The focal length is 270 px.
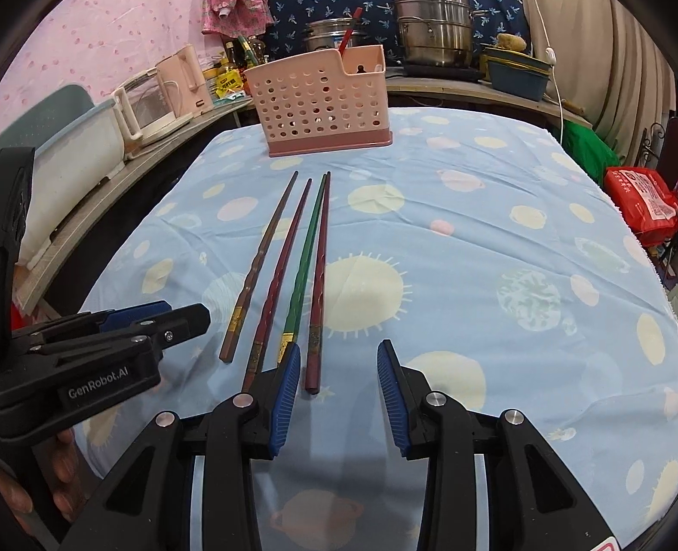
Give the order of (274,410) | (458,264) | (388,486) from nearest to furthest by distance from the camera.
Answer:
(274,410)
(388,486)
(458,264)

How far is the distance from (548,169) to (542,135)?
0.677 feet

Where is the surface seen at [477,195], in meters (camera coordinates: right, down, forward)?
(0.133, -0.078, 0.224)

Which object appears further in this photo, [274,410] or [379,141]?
[379,141]

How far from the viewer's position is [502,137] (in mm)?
327

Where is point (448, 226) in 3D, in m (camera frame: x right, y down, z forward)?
(0.088, -0.040, 0.200)

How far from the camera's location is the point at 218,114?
552 millimetres

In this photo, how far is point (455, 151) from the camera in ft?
0.968

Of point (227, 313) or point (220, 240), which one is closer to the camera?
point (227, 313)

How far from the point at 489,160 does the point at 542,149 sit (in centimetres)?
15.0

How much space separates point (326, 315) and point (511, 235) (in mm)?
161

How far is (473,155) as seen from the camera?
0.282 metres

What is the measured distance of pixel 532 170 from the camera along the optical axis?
0.815 ft

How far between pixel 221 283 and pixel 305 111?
0.255 metres

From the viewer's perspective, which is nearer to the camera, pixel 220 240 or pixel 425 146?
pixel 220 240

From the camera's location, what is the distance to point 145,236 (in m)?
0.293

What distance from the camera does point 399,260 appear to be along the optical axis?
18.5 cm

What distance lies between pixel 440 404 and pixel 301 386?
8.4cm

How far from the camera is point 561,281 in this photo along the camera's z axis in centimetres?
14.6

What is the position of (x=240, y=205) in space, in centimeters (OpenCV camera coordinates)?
(-11.2, -8.0, 28.0)

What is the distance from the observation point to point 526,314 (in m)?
0.137

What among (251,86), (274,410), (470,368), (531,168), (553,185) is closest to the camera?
(274,410)

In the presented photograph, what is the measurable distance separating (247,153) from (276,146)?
81 mm
